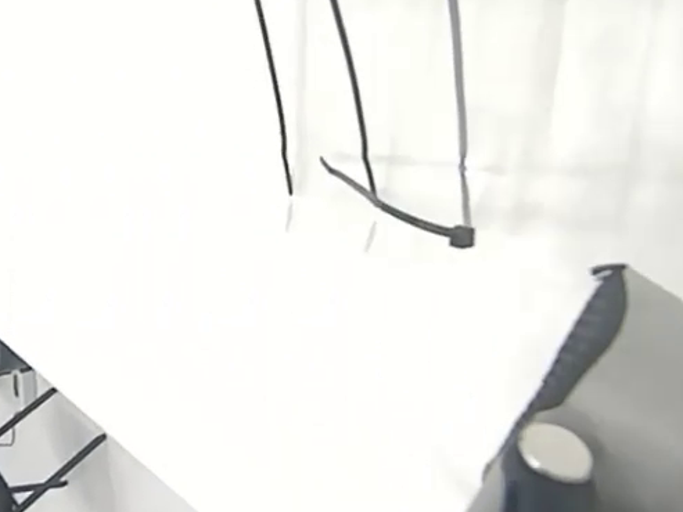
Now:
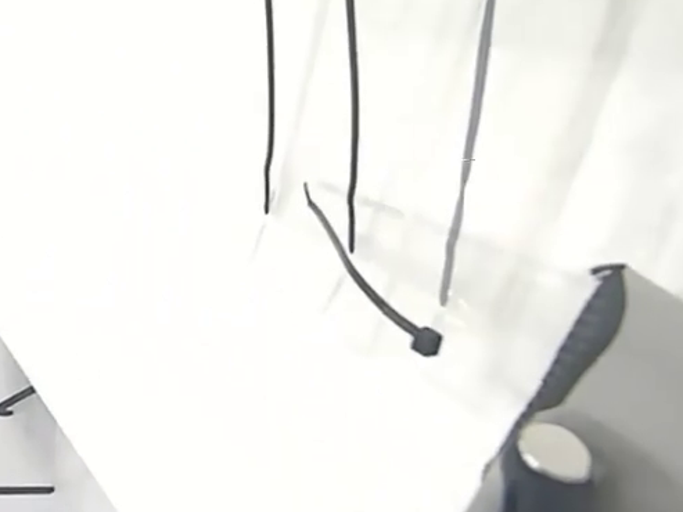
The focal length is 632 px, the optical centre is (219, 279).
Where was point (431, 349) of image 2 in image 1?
[467, 242]
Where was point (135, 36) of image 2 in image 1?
[135, 75]
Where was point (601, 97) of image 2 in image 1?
[560, 14]
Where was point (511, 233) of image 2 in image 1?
[512, 148]
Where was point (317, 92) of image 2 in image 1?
[314, 77]
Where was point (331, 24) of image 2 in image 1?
[314, 16]
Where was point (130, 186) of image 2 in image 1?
[157, 209]
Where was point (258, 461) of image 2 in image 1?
[331, 424]
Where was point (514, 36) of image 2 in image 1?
out of view
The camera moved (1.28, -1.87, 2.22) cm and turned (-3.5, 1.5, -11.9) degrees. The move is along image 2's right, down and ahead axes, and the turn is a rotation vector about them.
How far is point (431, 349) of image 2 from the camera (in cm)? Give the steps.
In image 1: (467, 242)
Lens distortion: small
Corrected for the turn = (467, 242) rotated by (3.5, -1.5, 11.9) degrees = (455, 254)
Disparity in y = 254 - 349 = -95 px
Pixels from centre = 254 - 279 = -25 px
Depth = (focal length × move down - pixels from centre × move ahead) / disparity = (632 × (-1.87) - (-25) × 2.22) / (-95) = (-1181.84 - (-55.5)) / (-95) = -1126.34 / (-95) = 11.9 cm
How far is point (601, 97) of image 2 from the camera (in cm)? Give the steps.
In image 1: (560, 14)
Lens distortion: small
Corrected for the turn = (560, 14) rotated by (3.5, -1.5, 11.9) degrees = (598, 48)
Disparity in y = 48 - 97 = -49 px
Pixels from centre = 48 - 279 = -231 px
Depth = (focal length × move down - pixels from centre × move ahead) / disparity = (632 × (-1.87) - (-231) × 2.22) / (-49) = (-1181.84 - (-512.82)) / (-49) = -669.02 / (-49) = 13.7 cm
